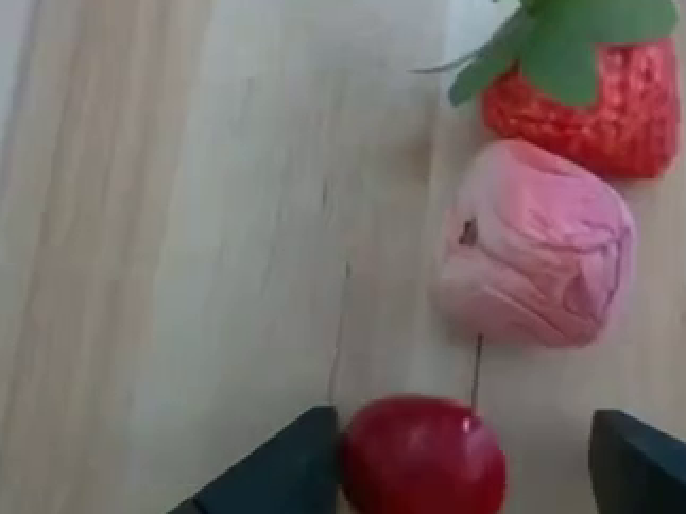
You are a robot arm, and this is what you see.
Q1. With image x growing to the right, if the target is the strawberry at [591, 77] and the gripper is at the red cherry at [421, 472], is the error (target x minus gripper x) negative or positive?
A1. positive

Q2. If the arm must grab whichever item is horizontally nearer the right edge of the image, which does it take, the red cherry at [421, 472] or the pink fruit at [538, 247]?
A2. the pink fruit

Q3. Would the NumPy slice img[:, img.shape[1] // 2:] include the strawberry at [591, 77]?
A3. yes

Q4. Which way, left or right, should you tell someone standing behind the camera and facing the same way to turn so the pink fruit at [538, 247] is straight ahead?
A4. right

